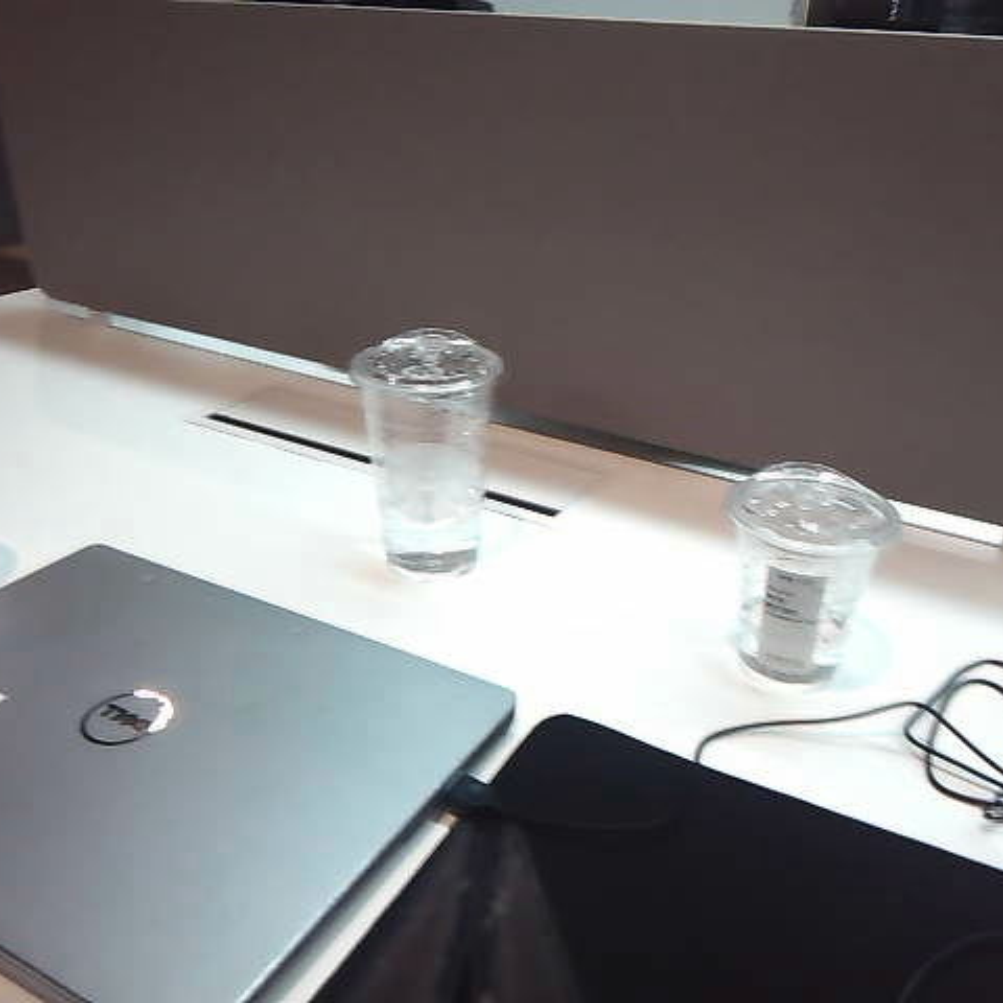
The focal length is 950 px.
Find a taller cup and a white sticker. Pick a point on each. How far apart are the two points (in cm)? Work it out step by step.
Taller cup: pixel (427, 381), depth ≈ 57.5 cm
White sticker: pixel (792, 596), depth ≈ 51.4 cm
Difference in the image plane ≈ 24.2 cm
Depth difference = 57.5 - 51.4 = 6.1 cm
Distance = √(difference in the image plane² + depth difference²) = √(24.2² + 6.1²) = 25.0 cm
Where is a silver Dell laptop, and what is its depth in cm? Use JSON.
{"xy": [199, 757], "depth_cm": 45.2}
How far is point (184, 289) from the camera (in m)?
1.016
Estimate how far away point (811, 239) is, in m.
0.677
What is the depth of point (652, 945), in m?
0.387
